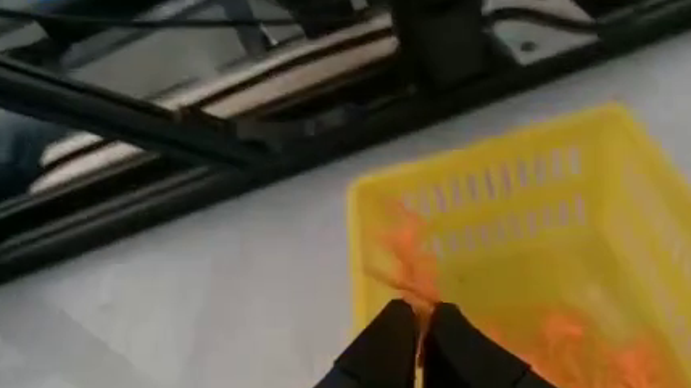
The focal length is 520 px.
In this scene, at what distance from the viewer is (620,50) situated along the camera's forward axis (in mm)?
300

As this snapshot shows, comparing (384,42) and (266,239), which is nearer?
(266,239)

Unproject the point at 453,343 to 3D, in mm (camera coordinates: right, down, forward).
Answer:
(17, 24, 81)

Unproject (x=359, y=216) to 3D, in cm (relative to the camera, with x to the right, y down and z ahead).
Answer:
(0.6, 0.9, 20.1)

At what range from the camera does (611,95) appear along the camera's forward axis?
11.06 inches

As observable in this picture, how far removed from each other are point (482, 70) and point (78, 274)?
27.9 centimetres

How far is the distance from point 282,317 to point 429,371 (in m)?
0.172

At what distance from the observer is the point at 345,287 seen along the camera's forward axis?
0.251 meters

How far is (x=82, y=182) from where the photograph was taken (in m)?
0.363

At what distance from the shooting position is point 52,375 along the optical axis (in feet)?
0.912

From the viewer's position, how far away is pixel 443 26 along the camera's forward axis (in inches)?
11.04

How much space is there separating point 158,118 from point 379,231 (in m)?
0.166

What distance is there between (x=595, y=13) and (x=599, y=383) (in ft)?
0.759

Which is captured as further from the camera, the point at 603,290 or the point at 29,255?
the point at 29,255

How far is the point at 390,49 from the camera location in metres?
0.344

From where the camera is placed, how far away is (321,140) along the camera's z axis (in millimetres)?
321

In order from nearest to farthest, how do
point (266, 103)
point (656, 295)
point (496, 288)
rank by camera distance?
point (656, 295), point (496, 288), point (266, 103)

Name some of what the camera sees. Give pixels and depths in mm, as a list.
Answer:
- orange plastic trinkets (583, 353): 188 mm
- yellow perforated plastic basket (608, 280): 205 mm
